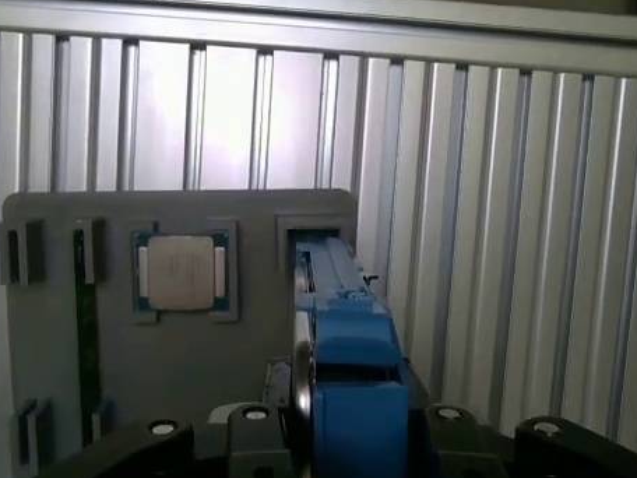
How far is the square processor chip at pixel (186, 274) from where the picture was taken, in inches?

About 12.2 in

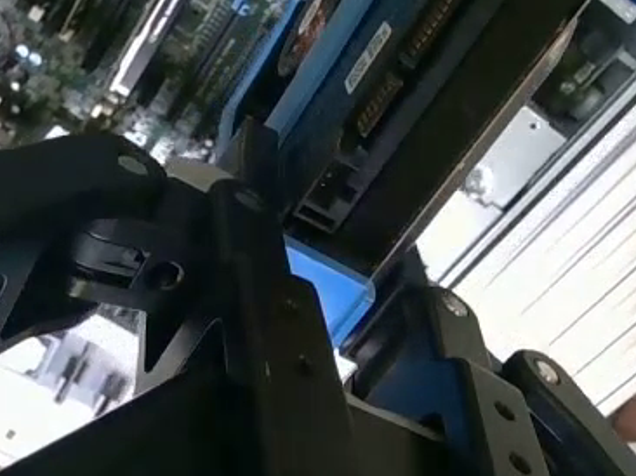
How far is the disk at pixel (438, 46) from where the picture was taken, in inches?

About 4.7 in

